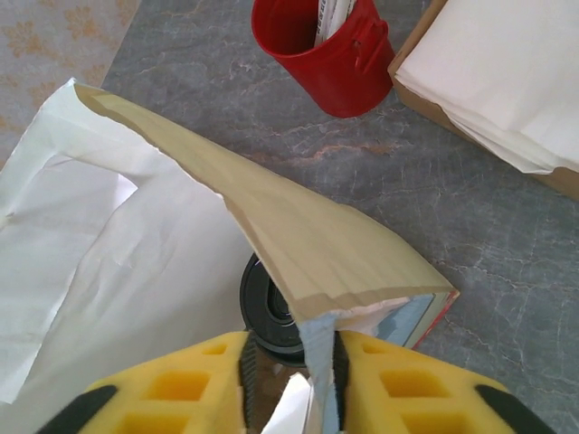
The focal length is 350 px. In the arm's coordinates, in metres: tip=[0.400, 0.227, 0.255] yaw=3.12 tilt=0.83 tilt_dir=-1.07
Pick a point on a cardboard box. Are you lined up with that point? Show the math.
Cardboard box: pixel (564, 180)
Spot straight below the gripper: (429, 315)
Error right in the picture: about 0.101 m
Error up in the picture: about 0.091 m
Picture right, in the arm's axes = (cos(yaw), sin(yaw)) = (cos(3.12), sin(3.12)) = (-1.000, 0.022)
Picture up, in the arm's axes = (-sin(yaw), cos(yaw)) = (-0.022, -1.000)
Move = error right * picture right + error up * picture up = 0.101 * (-1.000, 0.022) + 0.091 * (-0.022, -1.000) = (-0.103, -0.089) m
New position = tip + move = (0.400, 0.227) + (-0.103, -0.089) = (0.297, 0.138) m
Length of the move = sqrt((-0.103)^2 + (-0.089)^2) = 0.136 m
Lined up (within 0.02 m)? 0.136 >= 0.02, so no
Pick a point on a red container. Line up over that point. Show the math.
Red container: pixel (342, 72)
Spot straight below the gripper: (429, 315)
Error right in the picture: about -0.038 m
Error up in the picture: about 0.193 m
Picture right, in the arm's axes = (cos(yaw), sin(yaw)) = (cos(3.12), sin(3.12)) = (-1.000, 0.022)
Picture up, in the arm's axes = (-sin(yaw), cos(yaw)) = (-0.022, -1.000)
Move = error right * picture right + error up * picture up = -0.038 * (-1.000, 0.022) + 0.193 * (-0.022, -1.000) = (0.034, -0.194) m
New position = tip + move = (0.400, 0.227) + (0.034, -0.194) = (0.434, 0.033) m
Length of the move = sqrt(0.034^2 + (-0.194)^2) = 0.197 m
Lined up before moving (within 0.02 m)? 0.197 >= 0.02, so no
